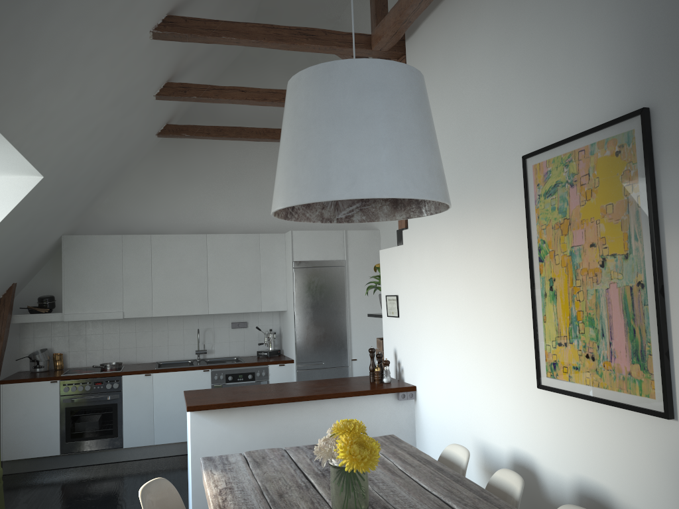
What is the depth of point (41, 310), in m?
6.291
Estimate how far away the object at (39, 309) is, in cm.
627.1
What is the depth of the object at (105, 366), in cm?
636.1
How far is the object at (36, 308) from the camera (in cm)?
633.6
